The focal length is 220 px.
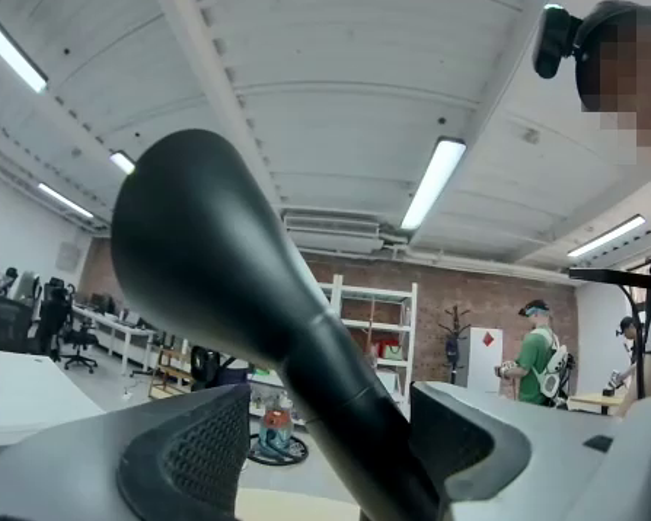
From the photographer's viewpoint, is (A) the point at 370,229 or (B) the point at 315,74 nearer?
(B) the point at 315,74

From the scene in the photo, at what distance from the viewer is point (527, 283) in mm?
3118

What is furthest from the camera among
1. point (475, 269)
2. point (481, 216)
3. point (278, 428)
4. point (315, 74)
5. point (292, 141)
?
point (475, 269)

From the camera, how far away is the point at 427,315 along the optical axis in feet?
10.210

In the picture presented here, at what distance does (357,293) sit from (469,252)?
221.5 cm

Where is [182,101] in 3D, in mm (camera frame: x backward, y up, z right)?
(-1513, 1410, -1231)

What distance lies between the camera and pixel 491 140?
58.05 inches

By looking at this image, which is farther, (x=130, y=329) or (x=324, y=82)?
(x=130, y=329)

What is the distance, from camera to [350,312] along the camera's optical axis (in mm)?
3193

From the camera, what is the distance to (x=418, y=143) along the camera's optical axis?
172.8cm

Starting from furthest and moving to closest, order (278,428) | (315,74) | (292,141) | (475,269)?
(475,269) → (292,141) → (278,428) → (315,74)

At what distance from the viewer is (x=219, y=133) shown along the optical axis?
188.2cm

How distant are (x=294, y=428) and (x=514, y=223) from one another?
3.881 meters

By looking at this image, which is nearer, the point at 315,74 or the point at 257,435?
the point at 315,74

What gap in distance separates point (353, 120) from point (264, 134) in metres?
0.828

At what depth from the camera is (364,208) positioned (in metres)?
2.850

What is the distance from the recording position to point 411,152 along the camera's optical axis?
6.034 feet

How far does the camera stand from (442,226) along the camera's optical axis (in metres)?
2.851

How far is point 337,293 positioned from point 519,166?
2.379m

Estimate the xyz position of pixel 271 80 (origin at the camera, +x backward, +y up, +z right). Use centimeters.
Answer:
(-138.0, 133.9, -39.8)

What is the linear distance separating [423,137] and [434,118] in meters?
0.209

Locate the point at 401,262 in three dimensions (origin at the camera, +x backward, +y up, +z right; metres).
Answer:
(-3.413, -0.025, 1.213)

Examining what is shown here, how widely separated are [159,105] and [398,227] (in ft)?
10.225
